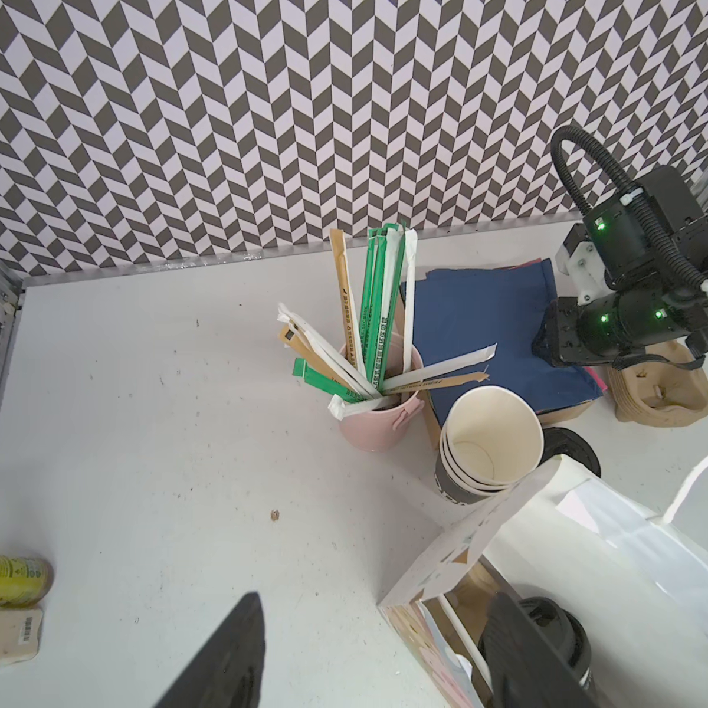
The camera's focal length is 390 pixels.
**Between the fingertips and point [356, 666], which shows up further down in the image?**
Point [356, 666].

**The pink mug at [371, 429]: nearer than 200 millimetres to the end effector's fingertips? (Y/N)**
N.

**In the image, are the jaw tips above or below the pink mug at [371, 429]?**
Below.

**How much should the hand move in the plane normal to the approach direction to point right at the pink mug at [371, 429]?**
Right: 18 millimetres / down: 157 millimetres.

